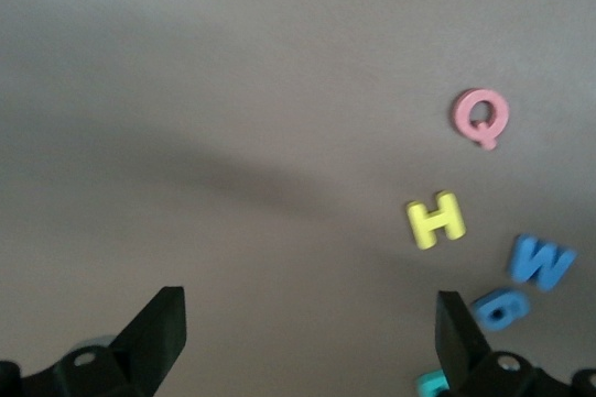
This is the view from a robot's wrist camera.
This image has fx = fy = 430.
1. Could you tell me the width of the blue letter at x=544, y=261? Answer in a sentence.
From the image, the width of the blue letter at x=544, y=261 is estimated at 39 millimetres.
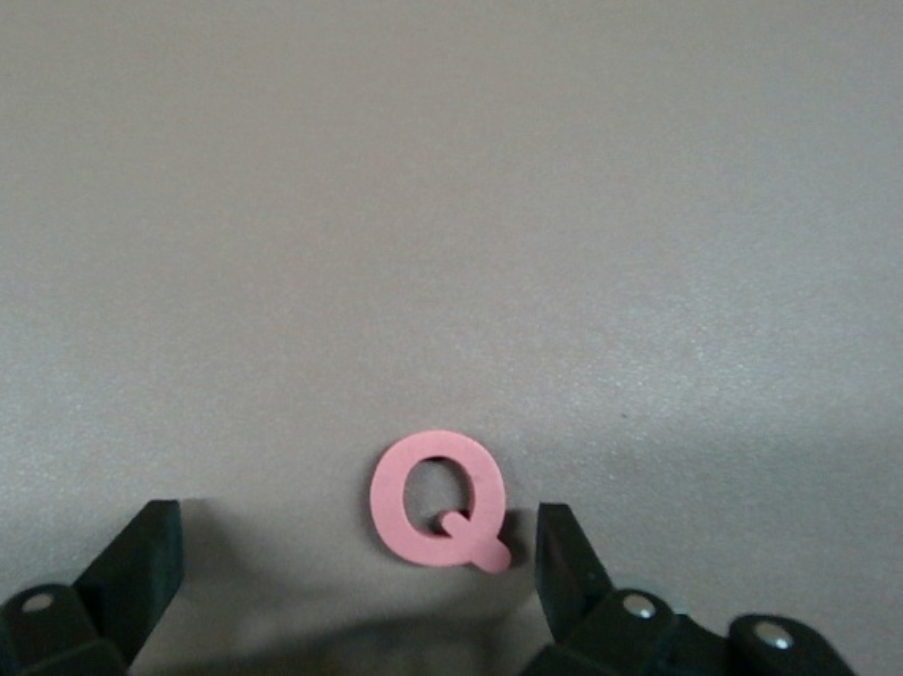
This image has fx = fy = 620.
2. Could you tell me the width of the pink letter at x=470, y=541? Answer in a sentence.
From the image, the width of the pink letter at x=470, y=541 is estimated at 33 millimetres.
